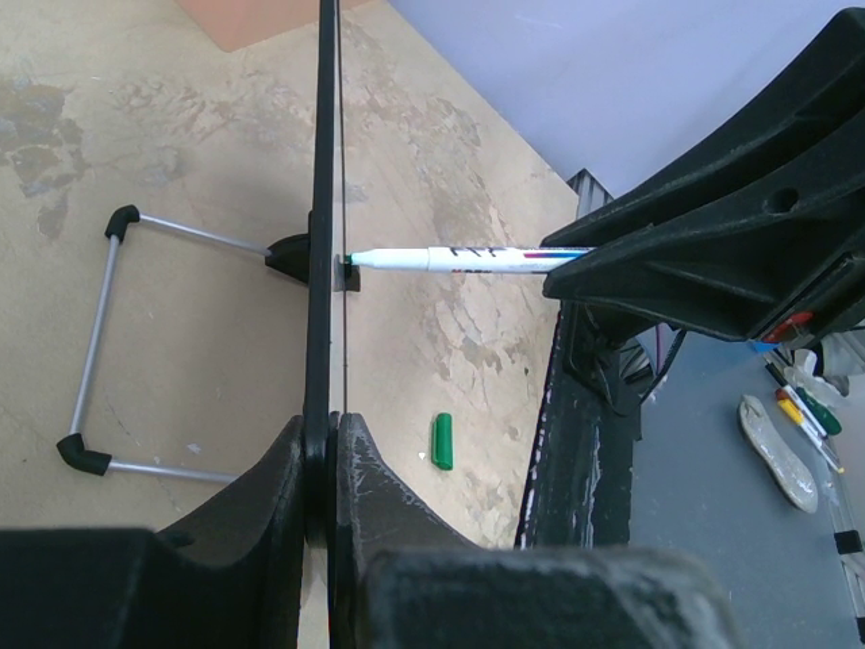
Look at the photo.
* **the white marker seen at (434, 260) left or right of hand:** Right.
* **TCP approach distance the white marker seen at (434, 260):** 9 cm.
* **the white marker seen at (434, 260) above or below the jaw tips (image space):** Above.
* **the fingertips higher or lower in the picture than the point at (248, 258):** Lower.
